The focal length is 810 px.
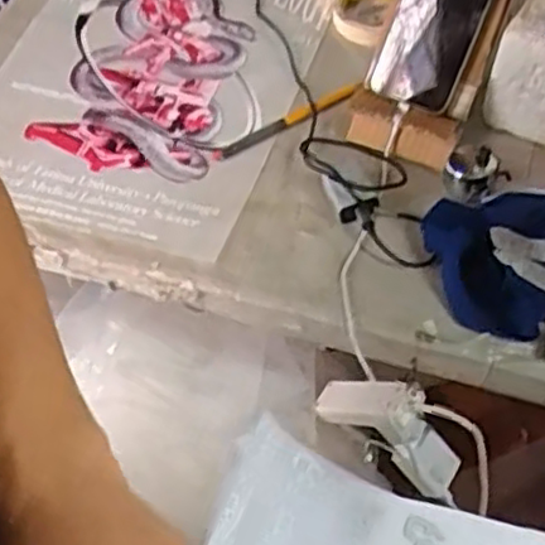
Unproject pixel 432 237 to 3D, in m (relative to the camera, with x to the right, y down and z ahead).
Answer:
(0.141, -0.031, 0.722)

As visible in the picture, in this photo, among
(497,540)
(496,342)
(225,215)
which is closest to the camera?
(497,540)

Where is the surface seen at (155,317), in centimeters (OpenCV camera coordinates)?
(-12.4, 4.8, 85.3)

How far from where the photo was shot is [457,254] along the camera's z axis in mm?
710

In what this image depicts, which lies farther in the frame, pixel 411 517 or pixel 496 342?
pixel 496 342

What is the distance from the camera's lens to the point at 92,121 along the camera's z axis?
0.832 metres

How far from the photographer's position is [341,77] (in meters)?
0.852

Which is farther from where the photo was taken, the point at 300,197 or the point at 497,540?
the point at 300,197

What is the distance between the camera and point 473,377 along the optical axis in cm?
67.8

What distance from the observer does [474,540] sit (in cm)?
43.3

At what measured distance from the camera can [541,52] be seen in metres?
0.730

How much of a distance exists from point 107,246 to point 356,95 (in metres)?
0.294

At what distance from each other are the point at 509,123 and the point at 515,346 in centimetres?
26.1

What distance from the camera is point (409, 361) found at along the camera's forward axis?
2.250 ft

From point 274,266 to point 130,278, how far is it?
0.129 metres

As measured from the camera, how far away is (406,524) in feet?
1.434

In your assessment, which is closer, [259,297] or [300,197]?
[259,297]

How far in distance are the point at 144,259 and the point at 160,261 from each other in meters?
0.016

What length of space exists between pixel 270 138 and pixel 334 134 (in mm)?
74

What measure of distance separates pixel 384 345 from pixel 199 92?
0.353 meters

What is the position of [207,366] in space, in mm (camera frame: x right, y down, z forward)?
(-68, 99, 845)

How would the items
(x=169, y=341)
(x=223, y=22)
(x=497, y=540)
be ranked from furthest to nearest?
(x=223, y=22) > (x=169, y=341) > (x=497, y=540)

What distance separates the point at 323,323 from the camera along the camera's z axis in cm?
68.5
